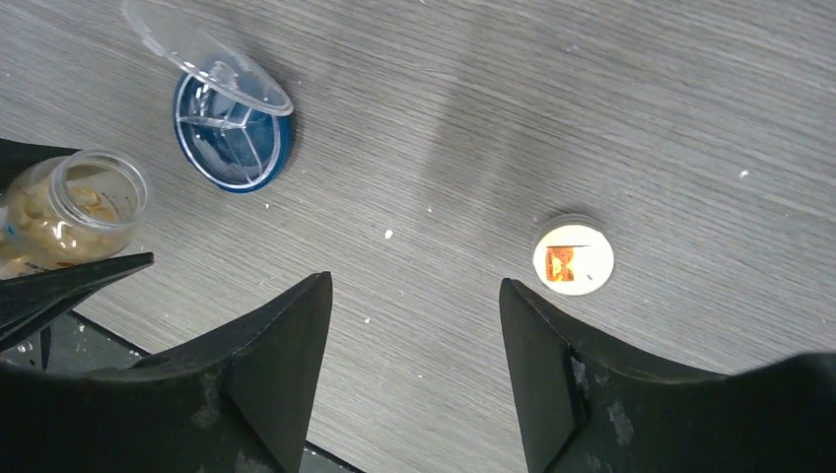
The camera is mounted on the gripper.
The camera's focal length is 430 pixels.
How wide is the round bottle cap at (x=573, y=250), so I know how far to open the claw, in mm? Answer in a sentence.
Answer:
The real width of the round bottle cap at (x=573, y=250) is roughly 37 mm.
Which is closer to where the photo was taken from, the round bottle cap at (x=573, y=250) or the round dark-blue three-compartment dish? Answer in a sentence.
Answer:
Of the two, the round bottle cap at (x=573, y=250) and the round dark-blue three-compartment dish, the one nearest the camera is the round bottle cap.
